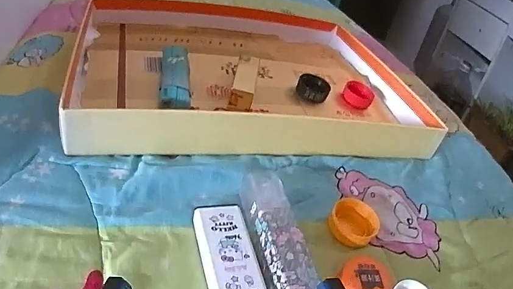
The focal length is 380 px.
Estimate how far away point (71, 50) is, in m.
0.317
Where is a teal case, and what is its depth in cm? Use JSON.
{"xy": [173, 76], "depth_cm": 28.2}
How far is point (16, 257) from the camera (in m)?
0.161
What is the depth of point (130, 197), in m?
0.205
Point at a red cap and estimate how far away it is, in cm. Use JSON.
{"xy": [358, 94], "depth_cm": 34.6}
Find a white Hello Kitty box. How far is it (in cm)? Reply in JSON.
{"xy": [237, 288], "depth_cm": 16.8}
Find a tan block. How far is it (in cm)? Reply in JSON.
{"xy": [243, 86], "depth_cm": 28.3}
